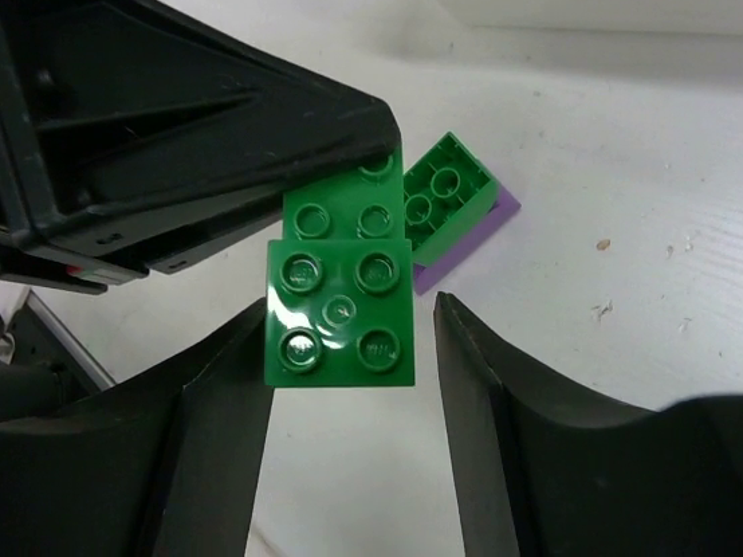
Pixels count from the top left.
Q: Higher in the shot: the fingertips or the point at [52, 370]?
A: The fingertips
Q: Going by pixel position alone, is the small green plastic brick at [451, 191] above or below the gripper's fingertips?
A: Above
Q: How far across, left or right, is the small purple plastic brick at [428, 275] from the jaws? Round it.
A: Right 3 cm
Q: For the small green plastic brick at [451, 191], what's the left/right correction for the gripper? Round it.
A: Right 4 cm
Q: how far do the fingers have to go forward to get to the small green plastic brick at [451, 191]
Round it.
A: 8 cm
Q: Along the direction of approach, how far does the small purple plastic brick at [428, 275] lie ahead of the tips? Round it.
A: 7 cm
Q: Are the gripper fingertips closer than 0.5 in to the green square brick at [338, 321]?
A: No
